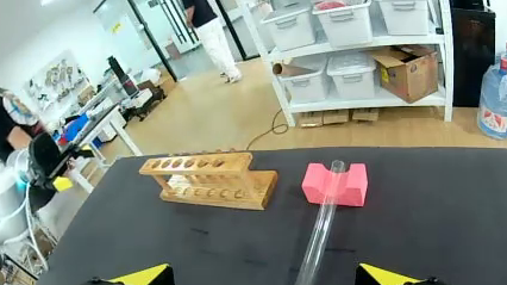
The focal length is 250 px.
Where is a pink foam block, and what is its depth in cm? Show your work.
Position in the image: (351, 189)
Edge pixels: (302, 184), (367, 184)
Span in the image = 367 - 302 = 65 px
Real span ≈ 8.3 cm
Depth = focal length × real span / span in the image = 250 × 8.3 / 65 = 31.9 cm
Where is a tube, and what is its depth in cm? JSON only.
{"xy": [308, 268], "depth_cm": 27.0}
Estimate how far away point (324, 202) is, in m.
0.310
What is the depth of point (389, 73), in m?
1.310
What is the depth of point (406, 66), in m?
1.135
